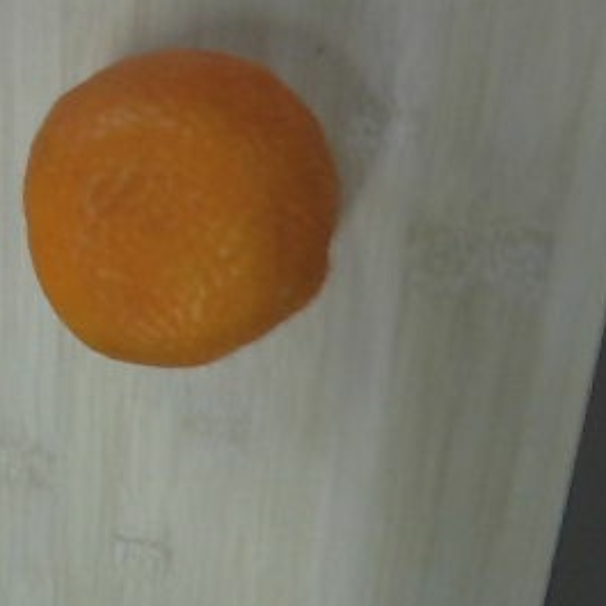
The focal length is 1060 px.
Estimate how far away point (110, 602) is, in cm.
30.2
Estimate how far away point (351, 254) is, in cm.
25.1
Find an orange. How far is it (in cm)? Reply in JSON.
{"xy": [184, 181], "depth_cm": 20.3}
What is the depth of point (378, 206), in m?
0.246
